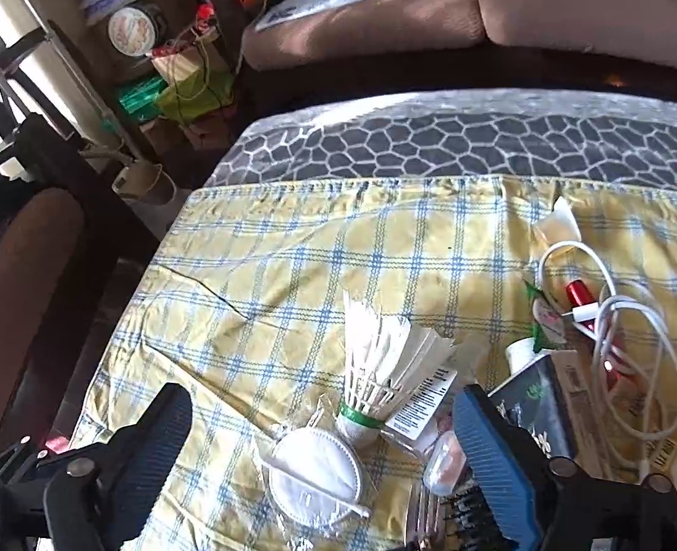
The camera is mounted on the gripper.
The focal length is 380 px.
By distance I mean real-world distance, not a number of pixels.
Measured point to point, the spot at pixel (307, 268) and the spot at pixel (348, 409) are 4.9 inches apart.
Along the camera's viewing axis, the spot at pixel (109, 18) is 44.1 inches out.
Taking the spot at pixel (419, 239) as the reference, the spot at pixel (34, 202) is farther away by 13.5 inches.
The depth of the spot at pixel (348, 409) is 7.8 inches.
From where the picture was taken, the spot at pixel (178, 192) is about 43.2 inches away.
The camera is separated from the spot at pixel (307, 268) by 11.5 inches.
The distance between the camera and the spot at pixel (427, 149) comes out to 13.6 inches.
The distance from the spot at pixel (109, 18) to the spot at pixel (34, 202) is 43.5 inches.
